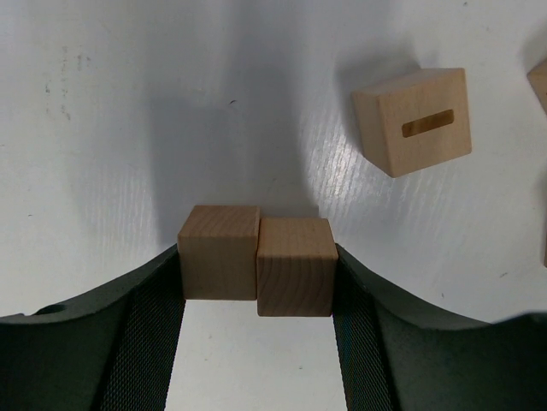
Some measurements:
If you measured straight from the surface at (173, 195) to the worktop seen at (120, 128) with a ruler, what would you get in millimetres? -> 34
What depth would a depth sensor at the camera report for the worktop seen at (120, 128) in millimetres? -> 134
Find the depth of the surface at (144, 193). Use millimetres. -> 145
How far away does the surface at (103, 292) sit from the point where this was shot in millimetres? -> 89
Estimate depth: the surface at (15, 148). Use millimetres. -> 134
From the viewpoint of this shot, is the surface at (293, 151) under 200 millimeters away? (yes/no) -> Yes
